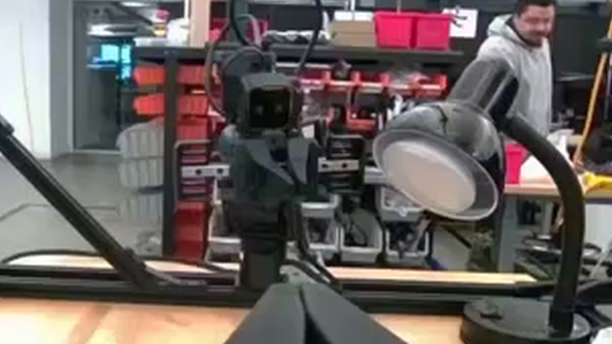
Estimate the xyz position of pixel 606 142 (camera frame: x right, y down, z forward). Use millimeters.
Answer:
(1133, -109, 2642)

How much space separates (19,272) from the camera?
74.7 cm

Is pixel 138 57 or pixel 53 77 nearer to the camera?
pixel 138 57

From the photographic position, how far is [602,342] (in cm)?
58.0

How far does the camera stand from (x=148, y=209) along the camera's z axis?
8.326 ft

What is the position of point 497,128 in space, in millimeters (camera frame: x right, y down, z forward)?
(169, -39, 613)

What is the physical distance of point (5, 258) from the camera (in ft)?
2.606

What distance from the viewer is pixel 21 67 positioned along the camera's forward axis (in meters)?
4.740

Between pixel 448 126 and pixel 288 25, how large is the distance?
2165 millimetres

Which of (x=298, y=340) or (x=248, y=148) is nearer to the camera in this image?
(x=298, y=340)

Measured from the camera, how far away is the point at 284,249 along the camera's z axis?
758 mm

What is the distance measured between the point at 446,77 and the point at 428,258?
593 mm

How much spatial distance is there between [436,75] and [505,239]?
2.348 feet

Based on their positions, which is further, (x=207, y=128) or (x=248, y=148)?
(x=207, y=128)

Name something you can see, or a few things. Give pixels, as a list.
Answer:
- person (517, 61)

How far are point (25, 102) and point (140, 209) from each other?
272.3 cm

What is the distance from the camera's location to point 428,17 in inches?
85.76

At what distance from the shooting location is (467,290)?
2.624ft
